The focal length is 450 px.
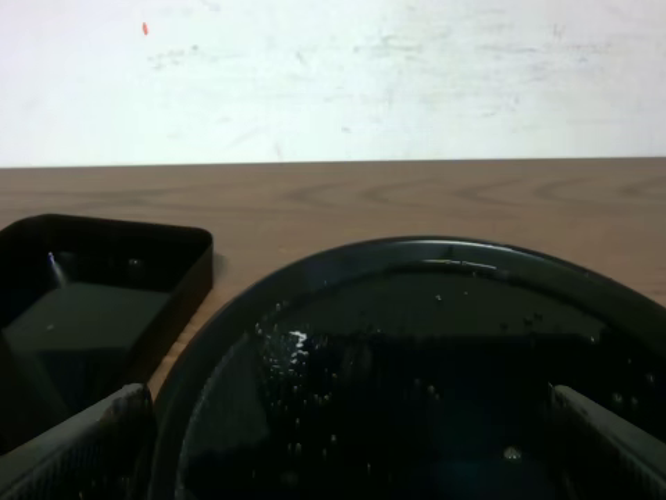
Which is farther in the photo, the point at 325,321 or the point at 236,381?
the point at 325,321

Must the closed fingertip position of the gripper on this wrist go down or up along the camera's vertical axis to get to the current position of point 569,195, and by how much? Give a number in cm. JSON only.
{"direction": "up", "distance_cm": 9.7}

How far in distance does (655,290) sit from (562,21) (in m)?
0.34

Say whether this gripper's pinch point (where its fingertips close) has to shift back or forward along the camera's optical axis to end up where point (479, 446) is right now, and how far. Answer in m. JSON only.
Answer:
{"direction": "forward", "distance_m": 0.159}

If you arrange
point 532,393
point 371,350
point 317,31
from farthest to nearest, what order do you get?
point 317,31, point 371,350, point 532,393

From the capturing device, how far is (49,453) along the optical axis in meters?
0.07

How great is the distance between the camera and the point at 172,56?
21.22 inches

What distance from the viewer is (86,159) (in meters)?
0.61

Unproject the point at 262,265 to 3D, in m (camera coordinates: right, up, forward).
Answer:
(-0.063, -0.014, 0.413)

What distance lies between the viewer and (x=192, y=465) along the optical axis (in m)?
0.25

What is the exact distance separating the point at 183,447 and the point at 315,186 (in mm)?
347

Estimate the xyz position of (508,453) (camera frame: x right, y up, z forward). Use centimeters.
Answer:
(10.0, -11.5, 25.1)

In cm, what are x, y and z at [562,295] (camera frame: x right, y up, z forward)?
(18.3, -3.6, 35.2)

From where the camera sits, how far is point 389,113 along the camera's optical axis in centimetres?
57.1

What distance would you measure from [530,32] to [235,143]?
38.7 centimetres

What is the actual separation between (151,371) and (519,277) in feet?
0.96

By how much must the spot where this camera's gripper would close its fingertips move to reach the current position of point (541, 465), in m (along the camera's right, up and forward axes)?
(0.114, -0.086, 0.148)

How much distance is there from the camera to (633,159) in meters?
0.59

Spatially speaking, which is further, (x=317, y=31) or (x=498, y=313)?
(x=317, y=31)

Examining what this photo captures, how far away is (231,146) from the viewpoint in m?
0.60

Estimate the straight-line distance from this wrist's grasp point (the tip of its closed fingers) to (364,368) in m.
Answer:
0.22

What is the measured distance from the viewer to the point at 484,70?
1.784 feet

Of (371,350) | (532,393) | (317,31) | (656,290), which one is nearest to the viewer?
(532,393)

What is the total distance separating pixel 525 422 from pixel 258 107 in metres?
0.46

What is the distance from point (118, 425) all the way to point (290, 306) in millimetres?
276

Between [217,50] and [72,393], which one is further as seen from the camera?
[217,50]

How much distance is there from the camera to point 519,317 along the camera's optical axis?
338 mm
